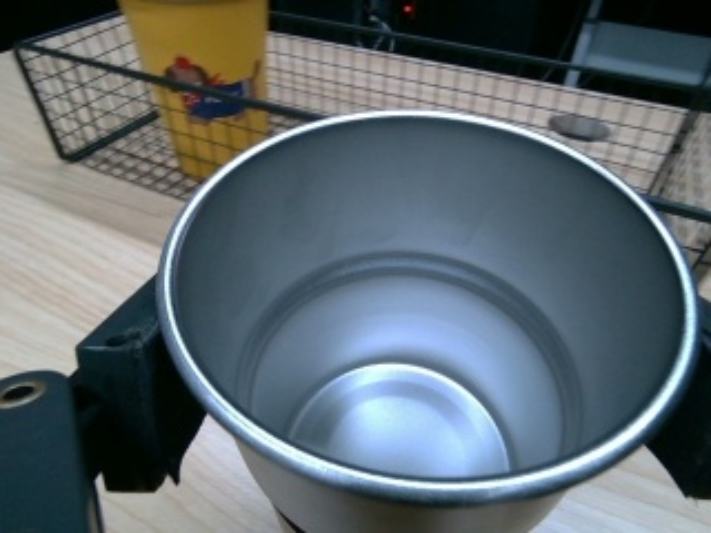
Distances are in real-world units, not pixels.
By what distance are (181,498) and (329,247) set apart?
0.386ft

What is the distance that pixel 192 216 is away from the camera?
75 millimetres

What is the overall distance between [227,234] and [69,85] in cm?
44.9

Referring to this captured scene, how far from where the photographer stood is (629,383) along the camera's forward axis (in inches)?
2.90

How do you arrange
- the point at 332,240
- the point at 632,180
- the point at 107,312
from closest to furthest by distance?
the point at 332,240
the point at 107,312
the point at 632,180

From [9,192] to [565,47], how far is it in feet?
6.342

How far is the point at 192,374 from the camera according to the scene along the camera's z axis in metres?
0.055

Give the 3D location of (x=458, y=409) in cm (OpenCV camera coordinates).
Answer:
(2.5, 3.5, 11.8)

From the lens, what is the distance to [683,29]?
158.7 centimetres

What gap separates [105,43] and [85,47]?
0.022m

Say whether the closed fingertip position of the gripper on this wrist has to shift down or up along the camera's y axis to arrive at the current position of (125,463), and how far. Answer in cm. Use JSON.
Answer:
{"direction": "down", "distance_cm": 2.2}

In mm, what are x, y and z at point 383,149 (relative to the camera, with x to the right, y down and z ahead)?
(6, -23, 96)

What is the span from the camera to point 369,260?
11.2 centimetres

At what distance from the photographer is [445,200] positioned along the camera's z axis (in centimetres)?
10.1

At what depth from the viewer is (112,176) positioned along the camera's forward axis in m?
0.322

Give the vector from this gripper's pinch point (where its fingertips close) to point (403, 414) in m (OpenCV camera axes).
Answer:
(0.001, 0.030, 0.006)

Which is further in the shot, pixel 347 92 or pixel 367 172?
pixel 347 92

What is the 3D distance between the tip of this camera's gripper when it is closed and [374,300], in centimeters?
0.9

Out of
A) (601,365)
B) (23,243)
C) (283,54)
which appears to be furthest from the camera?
(283,54)

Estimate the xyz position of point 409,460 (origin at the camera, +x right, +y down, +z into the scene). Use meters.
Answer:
(0.012, 0.043, 0.108)

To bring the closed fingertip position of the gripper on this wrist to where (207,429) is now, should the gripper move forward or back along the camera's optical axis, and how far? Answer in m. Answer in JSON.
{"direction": "forward", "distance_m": 0.072}

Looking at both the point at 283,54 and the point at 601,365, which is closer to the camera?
the point at 601,365

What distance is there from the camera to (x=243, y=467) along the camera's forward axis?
0.174m

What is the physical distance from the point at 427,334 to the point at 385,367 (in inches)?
0.59

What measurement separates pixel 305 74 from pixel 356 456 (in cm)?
41.9

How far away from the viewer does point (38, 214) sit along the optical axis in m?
0.289
